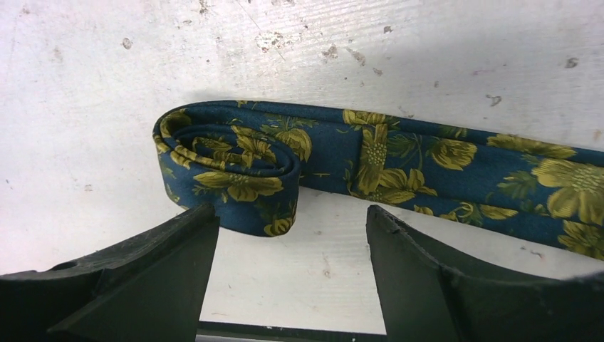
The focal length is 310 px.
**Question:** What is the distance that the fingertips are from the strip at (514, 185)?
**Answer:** approximately 129 mm

